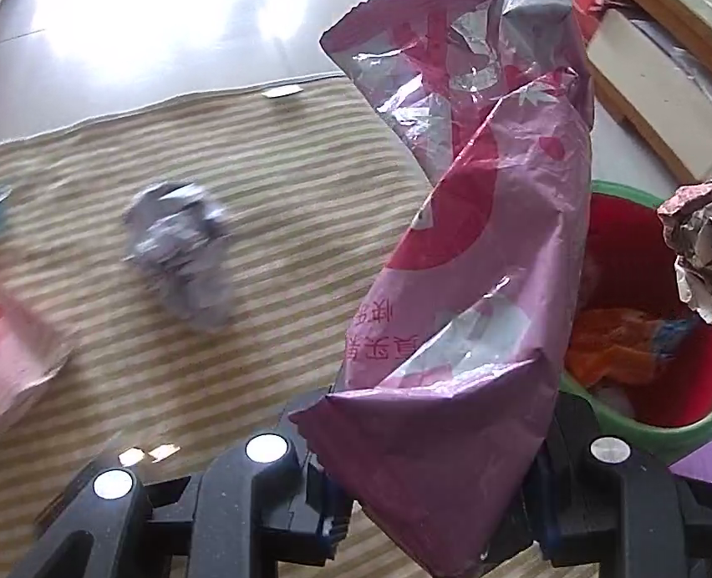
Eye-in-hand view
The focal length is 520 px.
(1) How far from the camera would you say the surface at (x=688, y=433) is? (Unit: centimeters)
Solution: Approx. 29.5 cm
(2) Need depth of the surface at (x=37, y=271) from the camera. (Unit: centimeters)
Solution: Approx. 27.5 cm
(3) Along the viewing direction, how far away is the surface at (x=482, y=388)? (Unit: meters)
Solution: Approx. 0.071 m
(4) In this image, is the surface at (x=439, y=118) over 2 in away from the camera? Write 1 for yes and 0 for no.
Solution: 1
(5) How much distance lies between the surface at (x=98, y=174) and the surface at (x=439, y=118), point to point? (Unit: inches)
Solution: Approx. 11.5 in
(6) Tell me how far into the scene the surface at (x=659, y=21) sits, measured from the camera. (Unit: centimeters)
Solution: Approx. 94.9 cm
